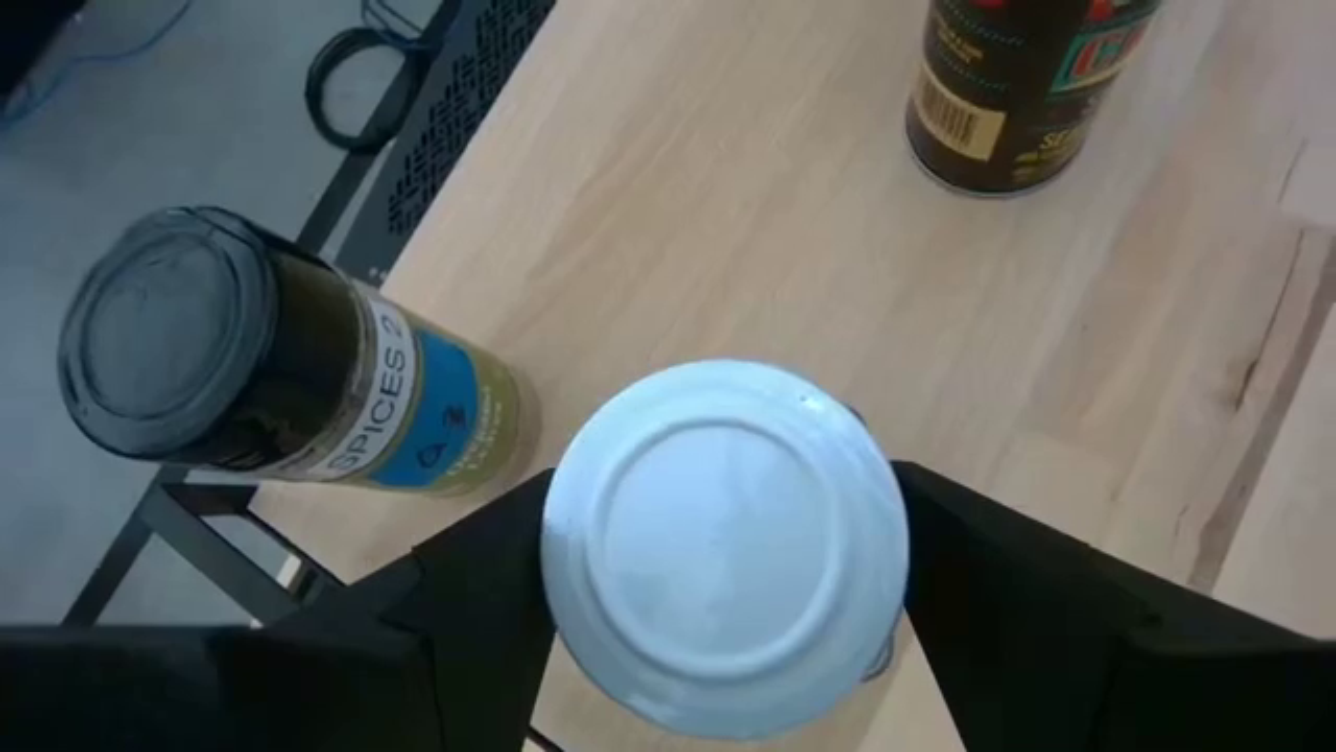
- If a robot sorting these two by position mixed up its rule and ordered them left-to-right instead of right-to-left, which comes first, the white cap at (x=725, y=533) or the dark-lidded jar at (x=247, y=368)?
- the dark-lidded jar
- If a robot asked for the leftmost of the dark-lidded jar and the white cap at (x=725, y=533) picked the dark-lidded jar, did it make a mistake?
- no
